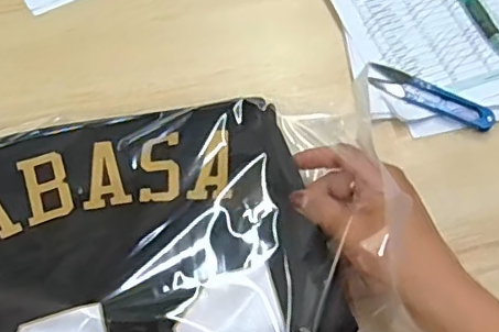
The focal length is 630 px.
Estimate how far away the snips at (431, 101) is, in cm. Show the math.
Endpoints: (367, 71), (494, 125)
True size ≈ 10.8 cm
Apparent size = √((494 - 367)² + (125 - 71)²) = 138 px
Distance from the camera = focal length · true size / apparent size = 630 · 10.8 / 138 = 49.3 cm
